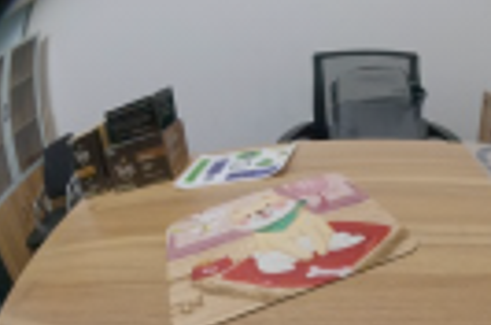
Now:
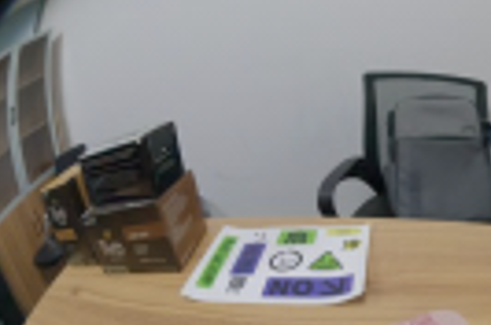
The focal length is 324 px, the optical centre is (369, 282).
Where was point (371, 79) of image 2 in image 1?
[319, 58]
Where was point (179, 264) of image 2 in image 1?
[171, 174]
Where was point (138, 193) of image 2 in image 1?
[148, 130]
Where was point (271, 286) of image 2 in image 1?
[230, 176]
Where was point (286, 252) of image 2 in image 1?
[240, 162]
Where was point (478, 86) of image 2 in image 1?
[411, 57]
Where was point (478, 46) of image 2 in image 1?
[417, 24]
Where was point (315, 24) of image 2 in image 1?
[274, 15]
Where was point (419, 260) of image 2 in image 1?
[325, 156]
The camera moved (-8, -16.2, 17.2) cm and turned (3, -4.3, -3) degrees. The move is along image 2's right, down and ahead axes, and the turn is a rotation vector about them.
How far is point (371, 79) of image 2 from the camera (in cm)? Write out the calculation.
Same point in image 1: (319, 58)
Lens distortion: too large to triangulate
Estimated depth ≈ 92.8 cm
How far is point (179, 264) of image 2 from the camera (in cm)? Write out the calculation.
Same point in image 1: (171, 174)
Lens distortion: too large to triangulate
Estimated depth ≈ 33.2 cm
